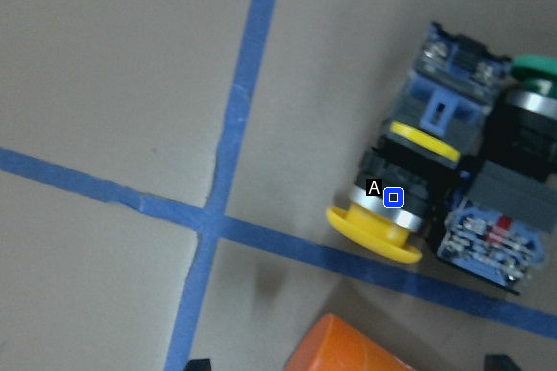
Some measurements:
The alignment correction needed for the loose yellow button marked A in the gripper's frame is 1.7 centimeters to the right and 6.1 centimeters up.
